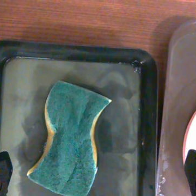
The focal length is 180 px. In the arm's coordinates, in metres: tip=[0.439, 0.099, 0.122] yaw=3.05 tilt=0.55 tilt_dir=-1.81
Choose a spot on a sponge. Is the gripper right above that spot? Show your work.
Sponge: at (70, 138)
Spot straight below the gripper: (90, 137)
Offset right in the picture ≈ -0.022 m
Offset up in the picture ≈ -0.001 m
Picture right, in the arm's axes = (cos(yaw), sin(yaw)) = (cos(3.05), sin(3.05)) = (-0.996, 0.091)
Picture up, in the arm's axes = (-sin(yaw), cos(yaw)) = (-0.091, -0.996)
Move = offset right × picture right + offset up × picture up = -0.022 × (-0.996, 0.091) + (-0.001) × (-0.091, -0.996) = (0.022, -0.001) m
Target = tip + move = (0.439, 0.099) + (0.022, -0.001) = (0.461, 0.098) m
Length of the move = √(0.022² + (-0.001)²) = 0.022 m
Lined up (within 0.02 m)? 0.022 ≥ 0.02, so no
